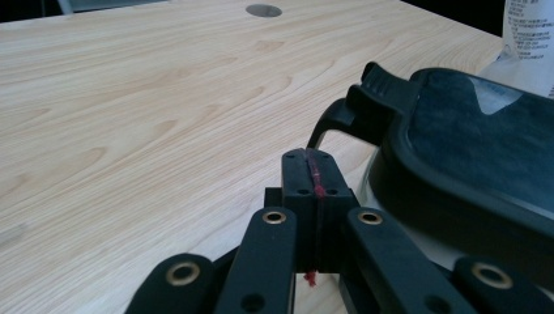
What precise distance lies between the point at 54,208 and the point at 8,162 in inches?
2.02

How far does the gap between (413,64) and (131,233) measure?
0.318 metres

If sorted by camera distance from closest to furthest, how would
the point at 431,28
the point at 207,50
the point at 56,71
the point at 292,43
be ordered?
the point at 56,71 < the point at 207,50 < the point at 292,43 < the point at 431,28

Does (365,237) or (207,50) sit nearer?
(365,237)

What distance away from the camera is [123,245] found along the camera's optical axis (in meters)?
0.142

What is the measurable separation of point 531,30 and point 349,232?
25.1 centimetres

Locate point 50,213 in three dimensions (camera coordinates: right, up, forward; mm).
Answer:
(-120, -30, 149)

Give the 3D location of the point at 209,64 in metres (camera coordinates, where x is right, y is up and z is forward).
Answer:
(-0.065, 0.089, 0.272)

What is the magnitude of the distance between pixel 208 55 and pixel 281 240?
26.1 centimetres

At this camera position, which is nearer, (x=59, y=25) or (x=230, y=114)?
(x=230, y=114)

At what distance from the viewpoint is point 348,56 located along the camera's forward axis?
0.313 m

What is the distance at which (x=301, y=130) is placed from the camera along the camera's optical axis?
21.7 centimetres

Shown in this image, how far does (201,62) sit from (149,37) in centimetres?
7.7

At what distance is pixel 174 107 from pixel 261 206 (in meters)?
0.112

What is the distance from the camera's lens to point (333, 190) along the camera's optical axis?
0.268 feet

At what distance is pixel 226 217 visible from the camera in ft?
0.520

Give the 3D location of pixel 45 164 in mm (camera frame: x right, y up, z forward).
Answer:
(-142, -4, 171)

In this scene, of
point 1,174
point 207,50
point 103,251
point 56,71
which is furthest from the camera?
point 207,50

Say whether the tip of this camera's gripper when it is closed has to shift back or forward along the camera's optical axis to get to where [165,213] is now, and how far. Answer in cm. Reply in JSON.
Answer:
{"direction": "forward", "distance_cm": 4.3}

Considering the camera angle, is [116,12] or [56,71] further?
[116,12]

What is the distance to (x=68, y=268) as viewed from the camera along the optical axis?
13.1 centimetres

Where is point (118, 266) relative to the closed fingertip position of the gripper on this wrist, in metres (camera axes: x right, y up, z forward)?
(-0.085, -0.044, 0.021)

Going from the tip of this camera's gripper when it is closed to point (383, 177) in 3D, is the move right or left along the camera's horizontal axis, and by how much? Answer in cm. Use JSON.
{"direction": "right", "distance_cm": 2.0}

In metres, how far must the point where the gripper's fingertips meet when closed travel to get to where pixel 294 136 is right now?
0.100

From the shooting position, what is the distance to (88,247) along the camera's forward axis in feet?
0.456

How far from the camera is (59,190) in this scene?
16.0cm

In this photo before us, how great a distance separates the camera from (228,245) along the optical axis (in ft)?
0.482
